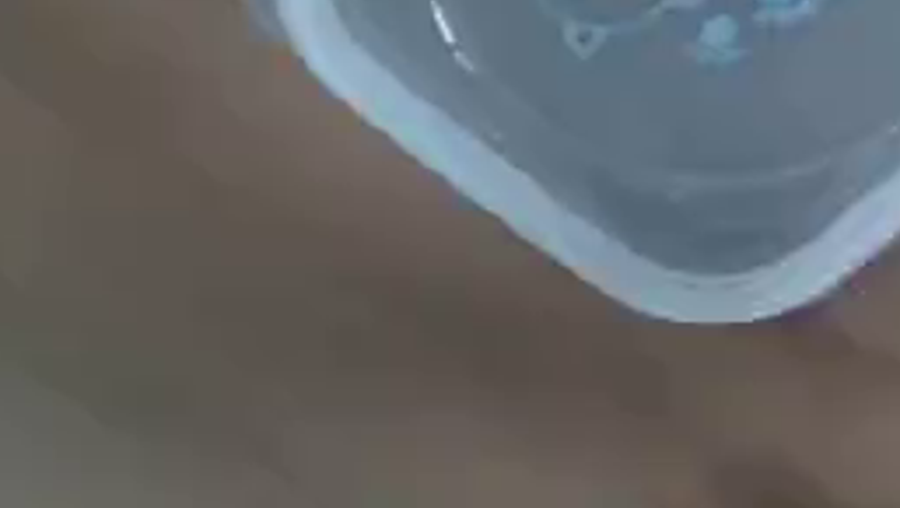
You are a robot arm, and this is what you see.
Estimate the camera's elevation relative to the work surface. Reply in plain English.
The camera is 7.9 inches above the work surface.

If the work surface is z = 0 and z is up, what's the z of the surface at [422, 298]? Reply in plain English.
Relative to the work surface, the height of the surface at [422, 298] is 0.0 inches.

